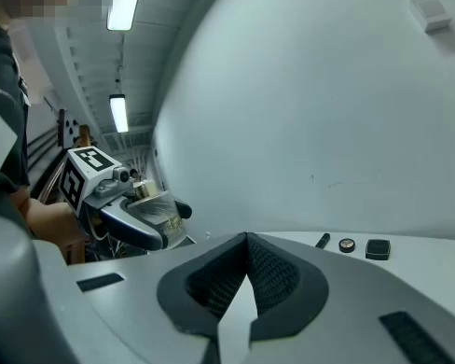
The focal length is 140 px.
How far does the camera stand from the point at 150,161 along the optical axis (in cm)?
383.4

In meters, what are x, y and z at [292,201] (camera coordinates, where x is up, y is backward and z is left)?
(-0.082, -0.535, -0.261)

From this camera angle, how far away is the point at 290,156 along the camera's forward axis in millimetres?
482

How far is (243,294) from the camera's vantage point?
328 mm

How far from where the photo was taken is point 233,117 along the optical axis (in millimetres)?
675

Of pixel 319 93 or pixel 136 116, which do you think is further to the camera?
pixel 136 116

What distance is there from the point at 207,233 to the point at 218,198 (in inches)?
26.67

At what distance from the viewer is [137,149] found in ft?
12.284

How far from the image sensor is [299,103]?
385 millimetres

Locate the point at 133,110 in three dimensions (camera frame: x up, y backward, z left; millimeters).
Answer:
(1294, -2291, 1832)

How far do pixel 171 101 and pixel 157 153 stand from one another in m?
1.723

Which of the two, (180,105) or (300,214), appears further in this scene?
(180,105)

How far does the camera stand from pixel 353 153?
301 mm

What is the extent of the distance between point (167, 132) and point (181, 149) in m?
0.519

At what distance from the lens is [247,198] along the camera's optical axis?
0.772 metres

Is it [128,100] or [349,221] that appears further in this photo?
[128,100]

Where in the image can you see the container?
(162, 209)

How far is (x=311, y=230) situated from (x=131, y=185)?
1.957ft
